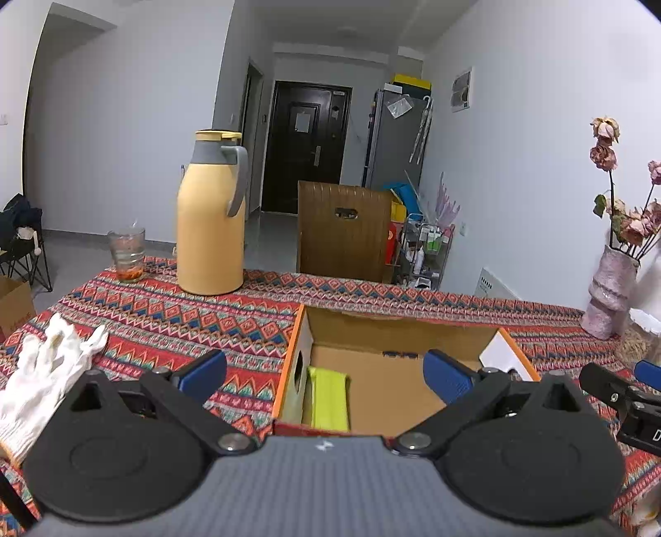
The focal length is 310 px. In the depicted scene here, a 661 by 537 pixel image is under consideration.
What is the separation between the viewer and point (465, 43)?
5.700 ft

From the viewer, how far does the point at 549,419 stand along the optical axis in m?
0.056

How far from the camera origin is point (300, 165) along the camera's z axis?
4.566 meters

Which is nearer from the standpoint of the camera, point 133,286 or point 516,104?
point 133,286

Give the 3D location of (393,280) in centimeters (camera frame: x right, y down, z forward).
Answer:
(48.7, 3.0, 217.0)

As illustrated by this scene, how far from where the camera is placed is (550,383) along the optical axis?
0.249 feet

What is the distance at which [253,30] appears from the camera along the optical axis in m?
2.534

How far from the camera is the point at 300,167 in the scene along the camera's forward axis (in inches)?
180.54

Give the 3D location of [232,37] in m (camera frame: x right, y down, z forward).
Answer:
(-0.856, -2.187, 2.113)

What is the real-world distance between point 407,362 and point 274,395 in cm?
21.3

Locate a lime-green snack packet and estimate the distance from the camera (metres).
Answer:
(329,399), 0.335 metres

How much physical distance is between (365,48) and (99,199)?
388.7 centimetres

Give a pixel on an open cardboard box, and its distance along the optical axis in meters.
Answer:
(397, 331), 0.451 meters

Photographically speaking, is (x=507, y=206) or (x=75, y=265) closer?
(x=507, y=206)

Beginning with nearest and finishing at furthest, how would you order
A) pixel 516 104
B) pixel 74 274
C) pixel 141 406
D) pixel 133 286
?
pixel 141 406
pixel 133 286
pixel 516 104
pixel 74 274

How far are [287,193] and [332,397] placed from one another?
4649mm

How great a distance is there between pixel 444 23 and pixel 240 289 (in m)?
3.056

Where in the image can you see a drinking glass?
[126, 255]

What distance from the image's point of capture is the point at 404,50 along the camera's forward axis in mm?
2893

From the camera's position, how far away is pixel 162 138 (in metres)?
2.332

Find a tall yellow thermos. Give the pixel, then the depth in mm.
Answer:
[212, 215], 510 mm
